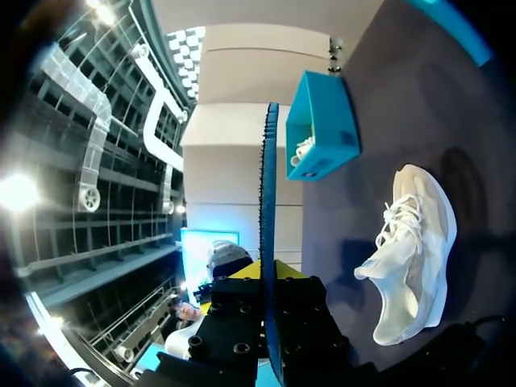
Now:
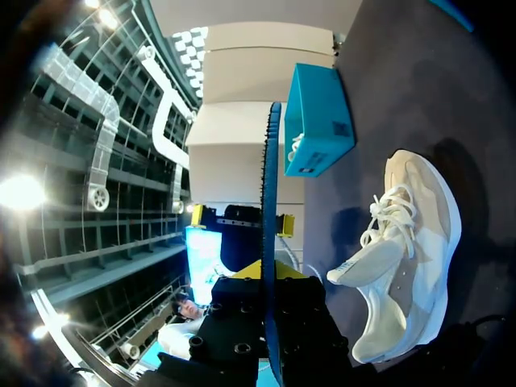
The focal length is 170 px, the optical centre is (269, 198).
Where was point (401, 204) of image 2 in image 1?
[410, 211]
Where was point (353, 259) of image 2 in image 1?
[375, 256]
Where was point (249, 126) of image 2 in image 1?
[245, 127]
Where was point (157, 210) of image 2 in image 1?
[147, 211]
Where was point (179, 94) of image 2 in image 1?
[171, 94]
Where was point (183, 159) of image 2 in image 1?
[173, 159]
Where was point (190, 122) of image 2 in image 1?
[181, 121]
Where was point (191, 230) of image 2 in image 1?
[186, 231]
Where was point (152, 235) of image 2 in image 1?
[143, 235]
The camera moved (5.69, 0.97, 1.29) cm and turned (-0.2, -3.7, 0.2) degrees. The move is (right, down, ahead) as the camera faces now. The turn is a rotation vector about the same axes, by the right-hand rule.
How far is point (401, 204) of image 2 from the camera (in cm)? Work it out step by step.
Match in image 1: (410, 211)
Lens distortion: too large to triangulate
Estimated depth ~ 14.9 cm
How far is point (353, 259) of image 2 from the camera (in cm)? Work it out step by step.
Match in image 1: (375, 256)
Lens distortion: too large to triangulate
Estimated depth ~ 14.9 cm
